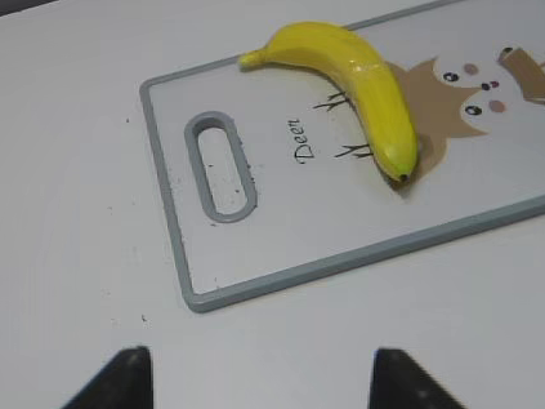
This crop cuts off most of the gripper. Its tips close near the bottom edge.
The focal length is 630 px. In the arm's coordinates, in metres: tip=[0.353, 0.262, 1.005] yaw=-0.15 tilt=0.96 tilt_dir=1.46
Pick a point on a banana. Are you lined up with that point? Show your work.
Banana: pixel (329, 49)
Going straight down, the gripper lands: below the picture
Gap right in the picture ≈ 0.044 m
Gap up in the picture ≈ 0.342 m
Picture right, in the arm's axes = (cos(yaw), sin(yaw)) = (cos(-0.15), sin(-0.15)) = (0.989, -0.149)
Picture up, in the arm's axes = (-sin(yaw), cos(yaw)) = (0.149, 0.989)
Move = gap right × picture right + gap up × picture up = 0.044 × (0.989, -0.149) + 0.342 × (0.149, 0.989) = (0.094, 0.332) m
New position = tip + move = (0.353, 0.262) + (0.094, 0.332) = (0.447, 0.594) m
Distance to move = √(0.094² + 0.332²) = 0.345 m
Lined up (within 0.02 m)? 0.345 ≥ 0.02, so no
